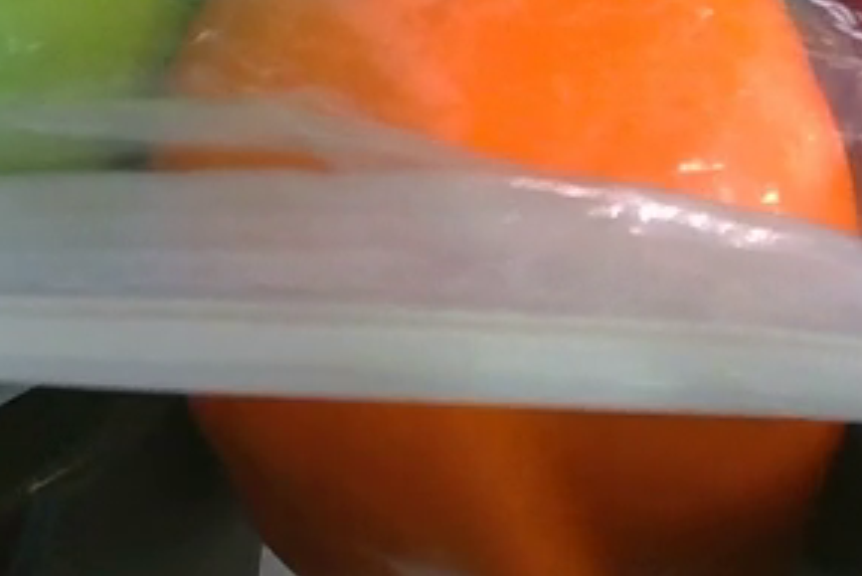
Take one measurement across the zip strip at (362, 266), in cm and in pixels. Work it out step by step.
Physical size ≈ 1.7 cm
Opposite edges: (351, 397), (370, 174)
Size in pixels = sqrt((370 - 351)^2 + (397 - 174)^2) = 224 px
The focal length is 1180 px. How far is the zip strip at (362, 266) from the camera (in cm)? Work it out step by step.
Depth = focal length * physical size / size in pixels = 1180 * 1.7 / 224 = 9.0 cm
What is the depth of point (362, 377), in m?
0.085
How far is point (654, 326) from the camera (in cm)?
8.7
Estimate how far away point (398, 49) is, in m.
0.092
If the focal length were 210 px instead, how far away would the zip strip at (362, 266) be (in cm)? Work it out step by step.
Depth = focal length * physical size / size in pixels = 210 * 1.7 / 224 = 1.6 cm
